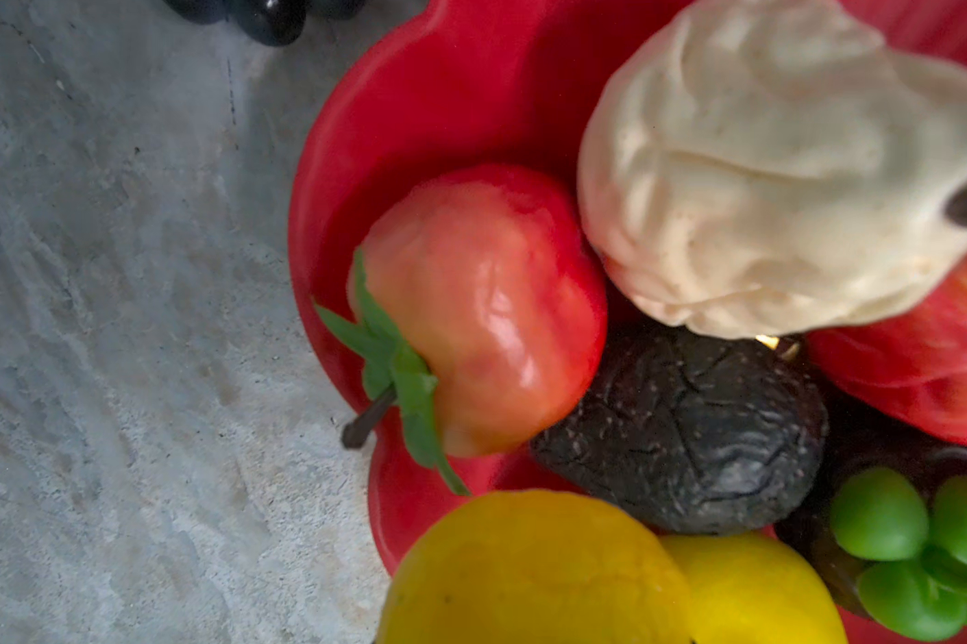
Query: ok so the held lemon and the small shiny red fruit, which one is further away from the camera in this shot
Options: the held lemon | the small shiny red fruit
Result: the small shiny red fruit
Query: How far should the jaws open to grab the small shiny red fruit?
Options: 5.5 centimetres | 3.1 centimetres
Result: 5.5 centimetres
